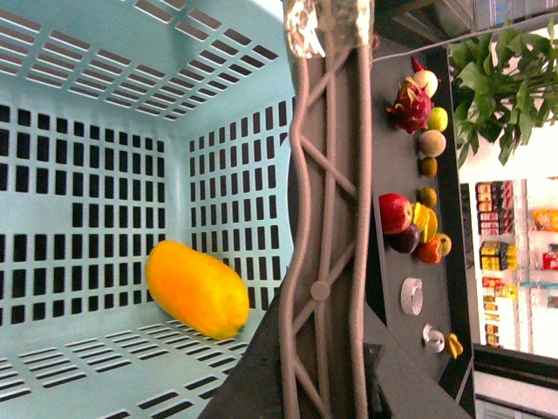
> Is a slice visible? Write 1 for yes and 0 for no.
0
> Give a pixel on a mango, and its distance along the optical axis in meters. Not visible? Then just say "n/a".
197,289, 0.308 metres
